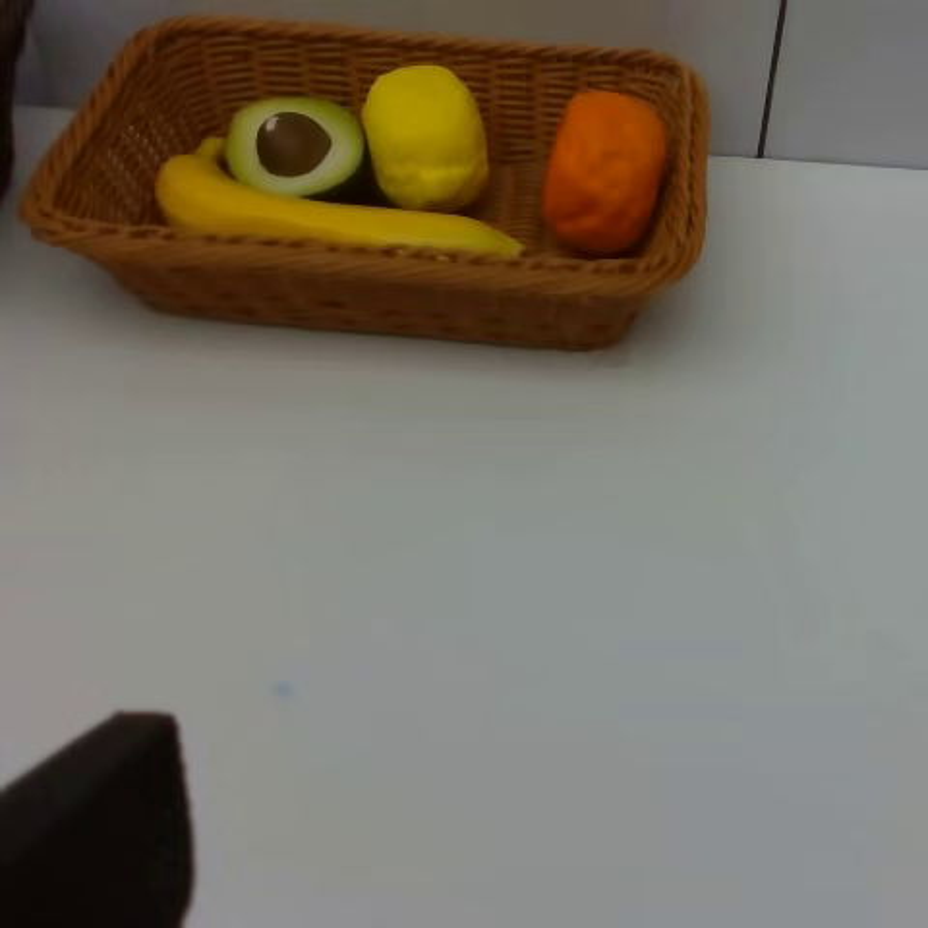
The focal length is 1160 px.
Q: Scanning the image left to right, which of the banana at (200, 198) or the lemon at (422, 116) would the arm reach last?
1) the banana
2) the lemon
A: 2) the lemon
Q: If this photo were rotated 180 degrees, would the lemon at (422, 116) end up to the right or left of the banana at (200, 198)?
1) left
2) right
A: 1) left
